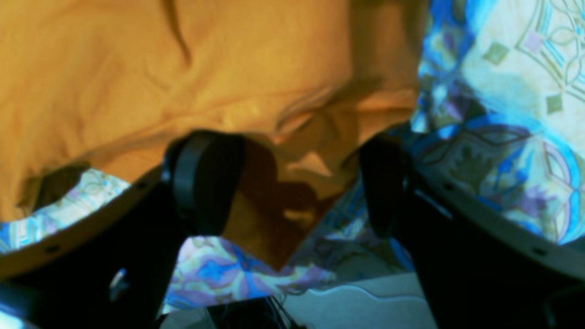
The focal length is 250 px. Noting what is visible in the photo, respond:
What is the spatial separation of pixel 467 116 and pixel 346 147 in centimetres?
6.2

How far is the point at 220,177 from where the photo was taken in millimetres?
84

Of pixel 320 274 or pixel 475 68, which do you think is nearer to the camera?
pixel 475 68

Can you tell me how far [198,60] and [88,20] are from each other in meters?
0.061

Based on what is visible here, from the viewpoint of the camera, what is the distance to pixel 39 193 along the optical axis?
121 mm

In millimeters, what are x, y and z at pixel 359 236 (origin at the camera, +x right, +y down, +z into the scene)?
(34, 36, 126)

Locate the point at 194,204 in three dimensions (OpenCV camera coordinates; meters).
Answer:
(-0.029, 0.012, 0.074)

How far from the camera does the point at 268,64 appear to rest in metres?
0.073

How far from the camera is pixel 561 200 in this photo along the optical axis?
0.350 feet

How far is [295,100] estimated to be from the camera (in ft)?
0.248

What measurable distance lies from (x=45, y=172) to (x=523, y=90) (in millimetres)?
204

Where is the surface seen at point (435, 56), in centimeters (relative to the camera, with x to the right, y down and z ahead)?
(5.8, -4.4, 10.1)

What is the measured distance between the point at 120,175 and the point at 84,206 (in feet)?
0.139

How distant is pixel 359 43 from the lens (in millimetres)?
71

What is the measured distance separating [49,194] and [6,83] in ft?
0.194

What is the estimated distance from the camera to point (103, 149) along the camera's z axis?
101 millimetres

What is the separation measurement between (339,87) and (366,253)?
9.0 cm

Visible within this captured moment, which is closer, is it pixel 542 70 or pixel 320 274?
pixel 542 70

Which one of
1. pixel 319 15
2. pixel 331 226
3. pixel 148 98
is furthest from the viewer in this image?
pixel 331 226

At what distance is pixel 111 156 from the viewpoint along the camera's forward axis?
12.3cm

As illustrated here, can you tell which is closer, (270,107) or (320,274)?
(270,107)

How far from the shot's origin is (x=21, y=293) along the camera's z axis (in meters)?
0.041

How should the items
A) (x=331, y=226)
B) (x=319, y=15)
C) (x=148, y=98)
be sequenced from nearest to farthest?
(x=319, y=15)
(x=148, y=98)
(x=331, y=226)
